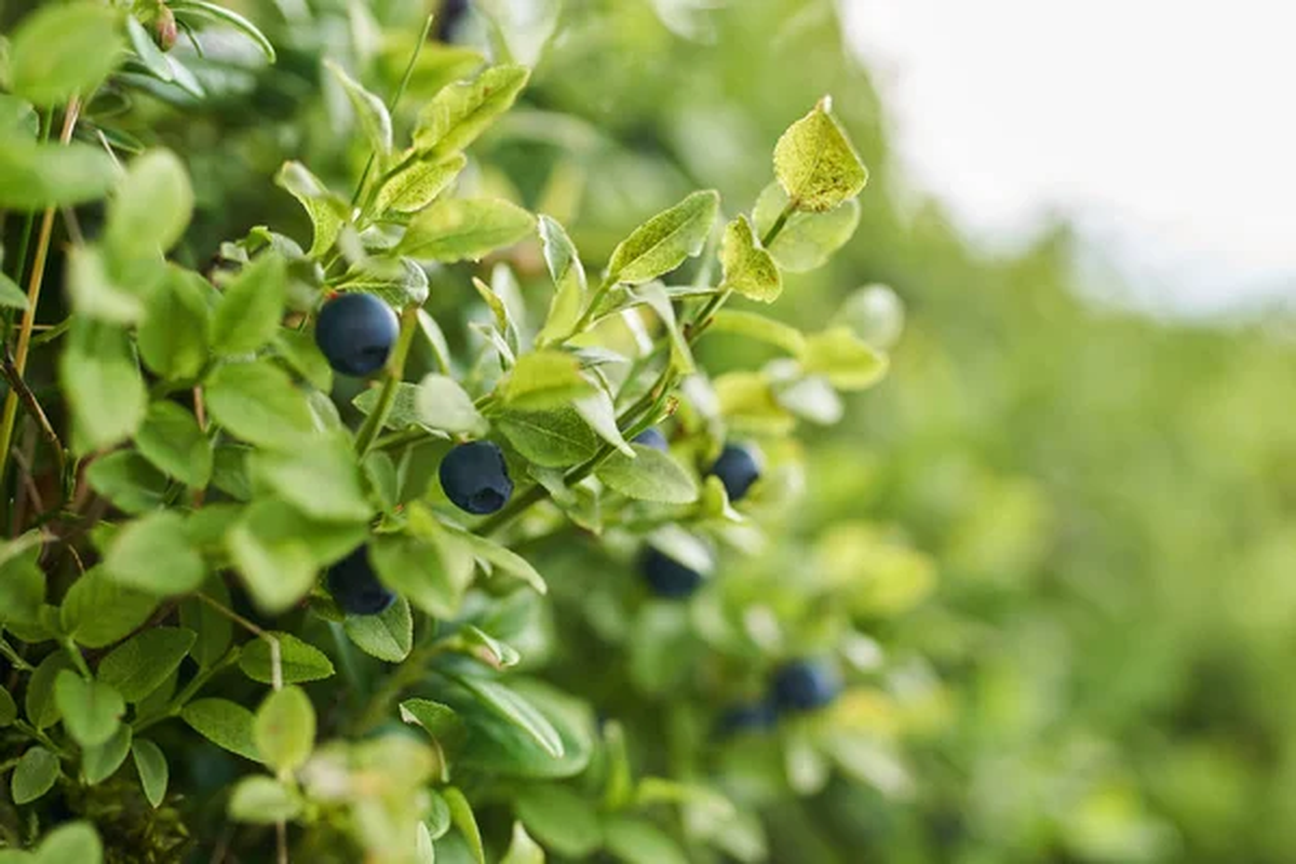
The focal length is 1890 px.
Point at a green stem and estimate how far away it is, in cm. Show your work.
Location: (392, 381)
Endpoints: (363, 454), (415, 307)
Apparent size = √((415 − 363)² + (454 − 307)²) = 156 px
Physical size ≈ 1.5 cm
Depth = focal length × physical size ÷ apparent size = 1890 × 1.5 ÷ 156 = 18.2 cm
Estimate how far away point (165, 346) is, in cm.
17.2
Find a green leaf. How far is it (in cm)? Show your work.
Location: (465, 230)
Endpoints: (400, 243), (534, 219)
Apparent size = √((534 − 400)² + (243 − 219)²) = 136 px
Physical size ≈ 1.3 cm
Depth = focal length × physical size ÷ apparent size = 1890 × 1.3 ÷ 136 = 18.1 cm
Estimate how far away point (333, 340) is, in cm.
18.2
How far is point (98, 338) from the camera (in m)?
0.17
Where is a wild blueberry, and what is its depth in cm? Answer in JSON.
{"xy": [357, 333], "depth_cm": 18.2}
